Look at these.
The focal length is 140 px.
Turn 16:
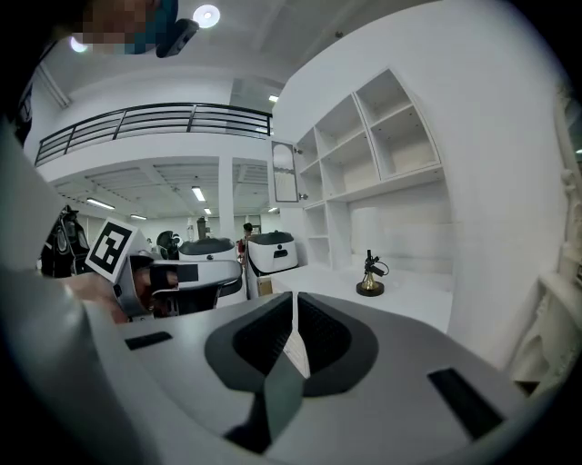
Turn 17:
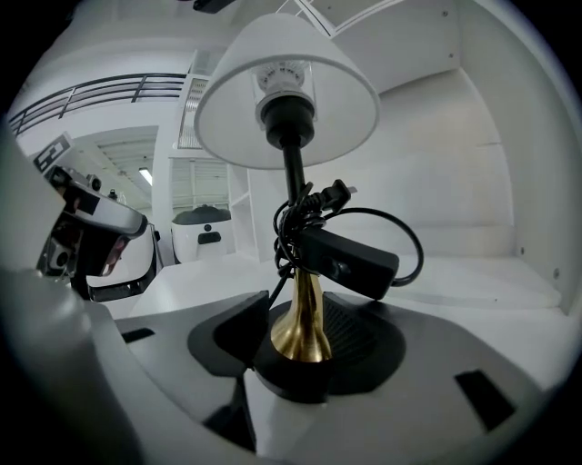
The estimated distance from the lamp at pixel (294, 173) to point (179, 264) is 27.0 inches.
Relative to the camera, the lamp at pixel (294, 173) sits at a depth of 4.4 inches.
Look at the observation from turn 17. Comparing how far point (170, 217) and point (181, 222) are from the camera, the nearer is point (181, 222).
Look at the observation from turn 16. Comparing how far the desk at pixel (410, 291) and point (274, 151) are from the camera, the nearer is the desk at pixel (410, 291).
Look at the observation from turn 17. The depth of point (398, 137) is 11.1 inches.
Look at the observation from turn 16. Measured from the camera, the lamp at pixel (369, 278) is 22.2 inches away.
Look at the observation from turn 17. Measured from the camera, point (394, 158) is 12.0 inches away.
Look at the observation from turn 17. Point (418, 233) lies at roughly 11.0 inches from the camera.
